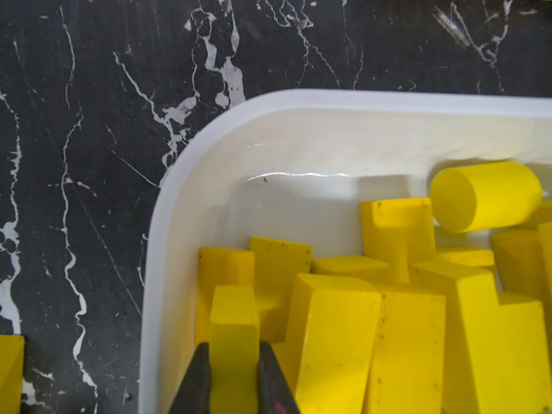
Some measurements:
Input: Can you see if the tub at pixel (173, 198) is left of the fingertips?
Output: yes
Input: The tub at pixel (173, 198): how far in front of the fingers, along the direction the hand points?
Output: Something like 15 millimetres.
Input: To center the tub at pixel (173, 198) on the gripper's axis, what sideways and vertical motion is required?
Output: It's 19 millimetres left and 49 millimetres up.
